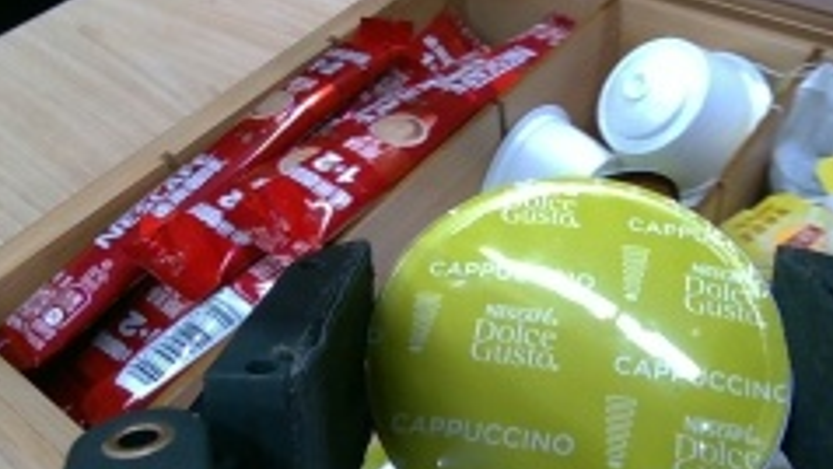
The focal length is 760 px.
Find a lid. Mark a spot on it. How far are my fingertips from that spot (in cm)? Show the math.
Where the fingertips would meet: at (569, 320), depth: about 11.2 cm
Lid: at (579, 355), depth: about 8.1 cm
Forward = object depth - fingertip depth = 8.1 - 11.2 = -3.1 cm
Right of the fingertips: about -0.1 cm
Down from the fingertips: about 0.2 cm
Distance = sqrt(forward^2 + right^2 + down^2) = sqrt((-3.1)^2 + (-0.1)^2 + 0.2^2) = 3.1 cm
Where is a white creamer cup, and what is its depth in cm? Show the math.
Pixel: (684, 96)
Edges: (662, 171), (701, 52)
Size in the image = sqrt((701 - 662)^2 + (171 - 52)^2) = 125 px
Actual size: about 3.6 cm
Depth = focal length * actual size / size in the image = 760 * 3.6 / 125 = 21.9 cm
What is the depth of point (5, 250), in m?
0.201
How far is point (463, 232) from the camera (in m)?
0.090
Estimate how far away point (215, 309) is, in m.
0.180
